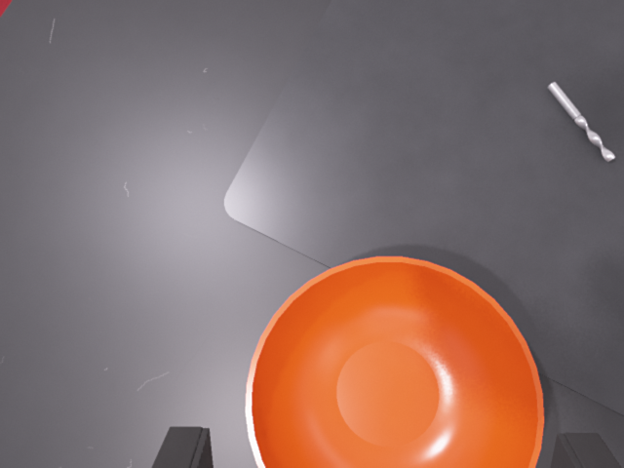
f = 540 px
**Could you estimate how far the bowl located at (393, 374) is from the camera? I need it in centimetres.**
34.1

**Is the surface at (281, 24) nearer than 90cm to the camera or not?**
yes

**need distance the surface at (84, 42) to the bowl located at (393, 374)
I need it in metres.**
0.332

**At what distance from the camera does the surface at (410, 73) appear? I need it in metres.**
0.380

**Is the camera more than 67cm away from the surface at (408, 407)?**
no

